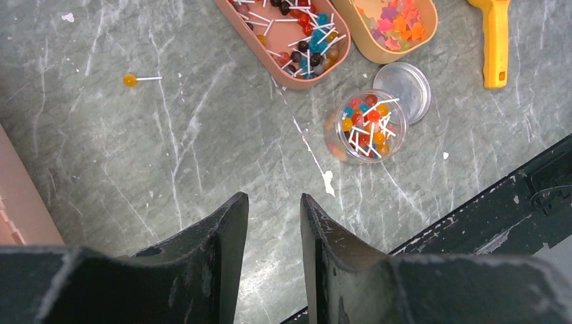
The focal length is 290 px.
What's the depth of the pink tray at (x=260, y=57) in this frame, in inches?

In camera coordinates, the pink tray at (x=260, y=57) has a depth of 13.9 inches.

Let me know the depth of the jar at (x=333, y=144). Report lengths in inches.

From the viewpoint of this photo, the jar at (x=333, y=144) is 13.8 inches away.

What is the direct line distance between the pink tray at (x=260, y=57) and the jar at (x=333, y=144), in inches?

A straight line from the pink tray at (x=260, y=57) to the jar at (x=333, y=144) would be 5.5 inches long.

